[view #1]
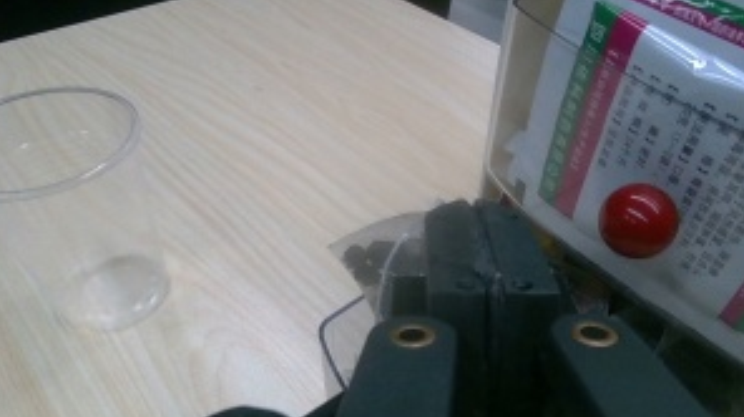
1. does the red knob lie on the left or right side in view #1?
right
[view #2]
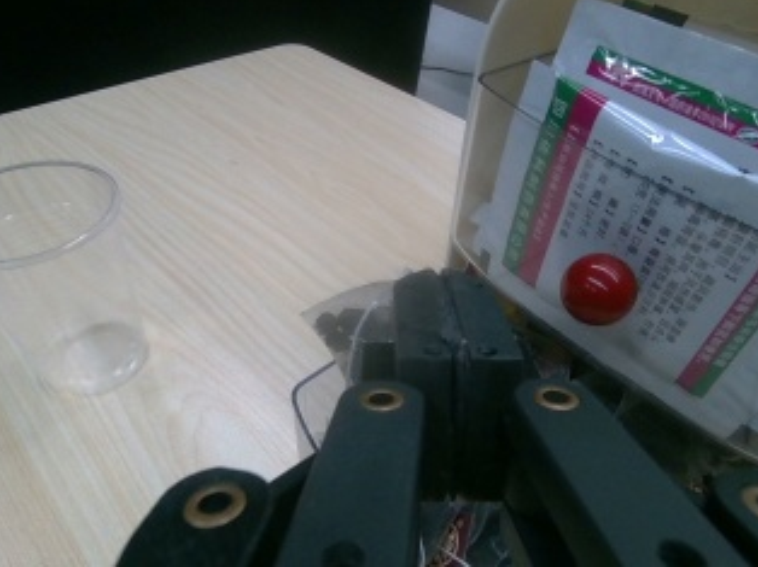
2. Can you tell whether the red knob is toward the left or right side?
right
